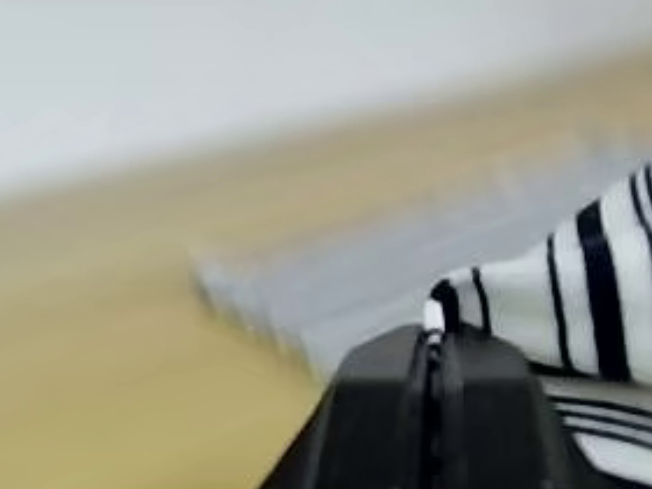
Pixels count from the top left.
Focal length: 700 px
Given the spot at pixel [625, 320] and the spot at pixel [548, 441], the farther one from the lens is the spot at pixel [625, 320].
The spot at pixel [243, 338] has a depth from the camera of 294 millimetres.
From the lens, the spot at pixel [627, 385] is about 99 millimetres away.
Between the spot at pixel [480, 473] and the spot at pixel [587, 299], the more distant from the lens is the spot at pixel [587, 299].
